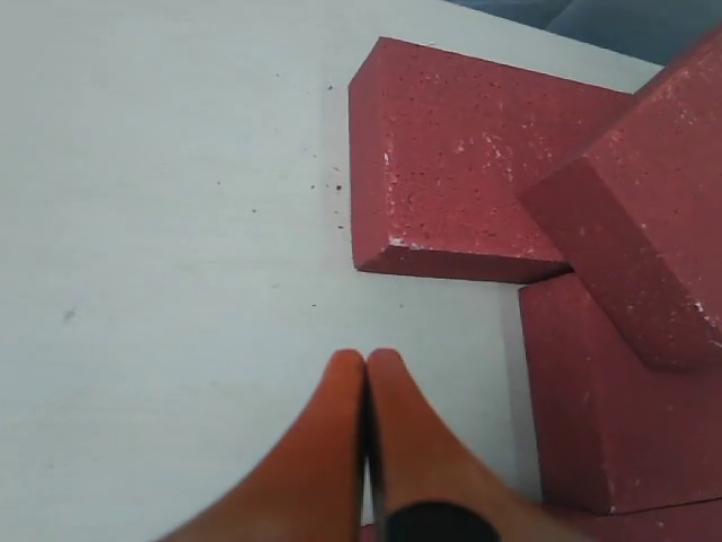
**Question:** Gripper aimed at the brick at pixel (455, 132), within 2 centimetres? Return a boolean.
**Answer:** False

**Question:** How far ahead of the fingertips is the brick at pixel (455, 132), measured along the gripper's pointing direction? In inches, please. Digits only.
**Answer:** 7.6

